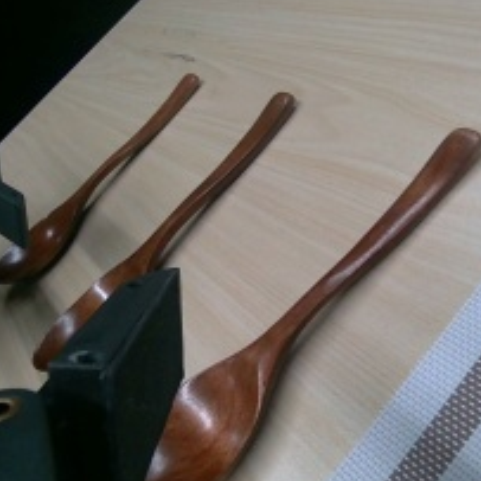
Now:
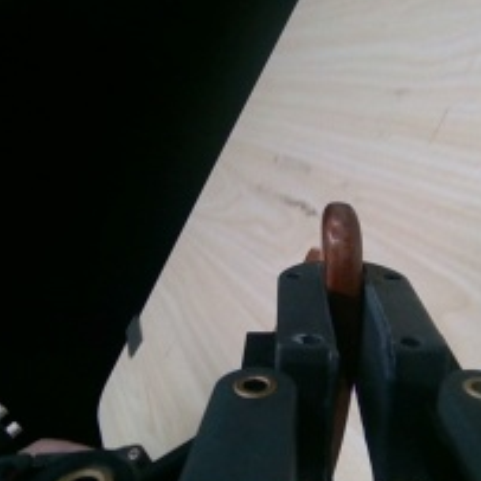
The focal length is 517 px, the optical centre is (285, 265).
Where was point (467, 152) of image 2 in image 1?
[319, 15]
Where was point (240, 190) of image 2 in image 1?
[123, 54]
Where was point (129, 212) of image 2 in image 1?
out of view
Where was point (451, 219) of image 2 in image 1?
[300, 50]
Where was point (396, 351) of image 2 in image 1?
on the gripper
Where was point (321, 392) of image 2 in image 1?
on the gripper
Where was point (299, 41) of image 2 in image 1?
out of view
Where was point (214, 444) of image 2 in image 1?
on the gripper
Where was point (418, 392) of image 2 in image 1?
on the gripper
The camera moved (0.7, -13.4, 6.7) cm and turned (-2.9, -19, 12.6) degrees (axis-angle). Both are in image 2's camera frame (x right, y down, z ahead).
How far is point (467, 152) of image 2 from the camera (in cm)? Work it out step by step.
Match in image 1: (319, 15)
Lens distortion: small
With the camera's turn undone = (319, 15) rotated by (2.9, 19, -12.6) degrees = (438, -57)
Parallax in y = -57 - 152 = -209 px
Pixels from centre = -57 - 265 = -322 px
Depth = (focal length * move down - pixels from centre * move ahead) / parallax = (517 * (-13.4) - (-322) * 6.7) / (-209) = (-6927.8 - (-2157.4)) / (-209) = -4770.4 / (-209) = 22.8 cm
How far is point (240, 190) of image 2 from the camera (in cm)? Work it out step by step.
Match in image 1: (123, 54)
Lens distortion: small
With the camera's turn undone = (123, 54) rotated by (2.9, 19, -12.6) degrees = (254, 57)
Parallax in y = 57 - 190 = -133 px
Pixels from centre = 57 - 265 = -208 px
Depth = (focal length * move down - pixels from centre * move ahead) / parallax = (517 * (-13.4) - (-208) * 6.7) / (-133) = (-6927.8 - (-1393.6)) / (-133) = -5534.2 / (-133) = 41.6 cm
